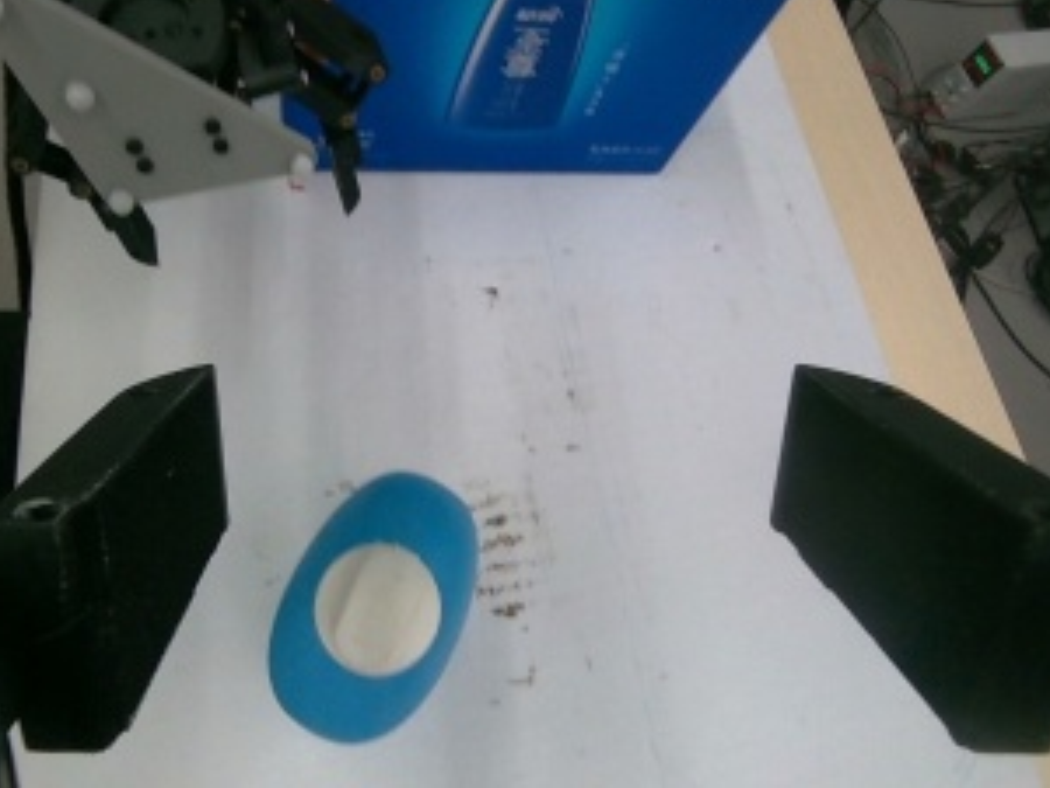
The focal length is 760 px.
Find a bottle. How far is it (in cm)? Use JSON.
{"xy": [372, 600], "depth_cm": 18.9}
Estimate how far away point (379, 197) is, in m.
0.462
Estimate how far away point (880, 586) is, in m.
0.084
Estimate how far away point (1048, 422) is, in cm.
121.5
